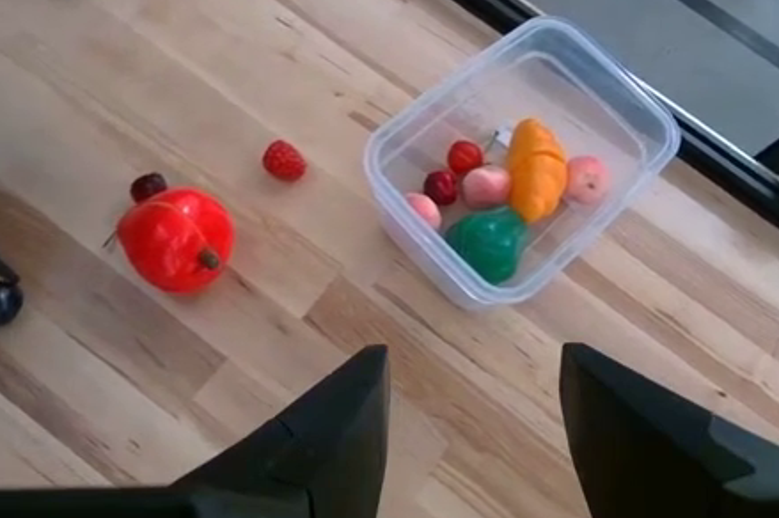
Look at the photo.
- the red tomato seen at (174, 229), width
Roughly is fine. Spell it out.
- Six centimetres.
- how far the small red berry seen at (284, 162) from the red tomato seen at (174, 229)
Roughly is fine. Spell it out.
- Nine centimetres.
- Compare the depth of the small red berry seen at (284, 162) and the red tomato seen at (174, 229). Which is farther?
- The small red berry.
